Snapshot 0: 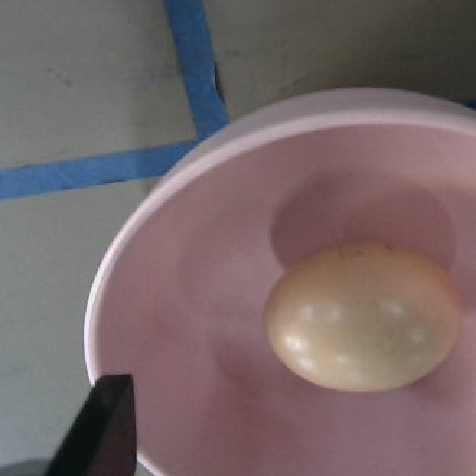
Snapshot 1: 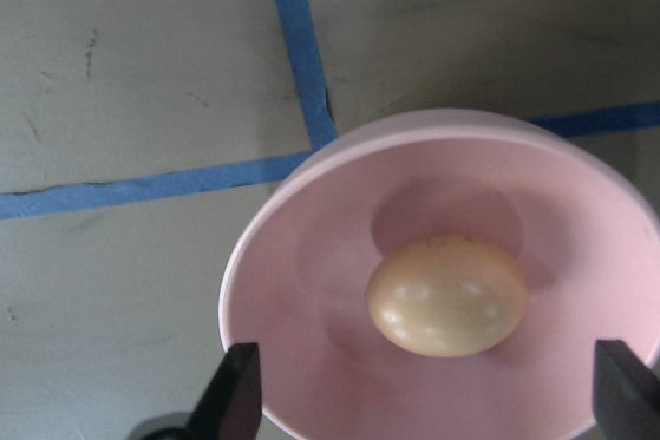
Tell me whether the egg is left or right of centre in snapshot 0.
right
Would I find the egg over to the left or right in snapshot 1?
right
